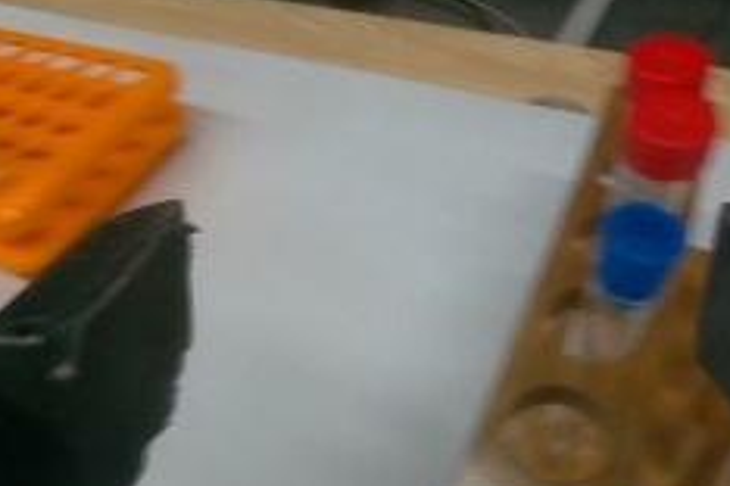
In terms of distance from the camera, is the orange rack at pixel (76,113) closer or farther than the blue cap at pixel (641,238)?
Answer: Farther.
Going by the photo, to move the blue cap at pixel (641,238) to where the orange rack at pixel (76,113) is, would you go right or left?
Answer: Left.
Quick check: is the blue cap at pixel (641,238) less than 3 centimetres wide? Reply YES or NO.
Answer: YES.
Looking at the frame, which way is the orange rack at pixel (76,113) from the blue cap at pixel (641,238), up or down?
Answer: Up.
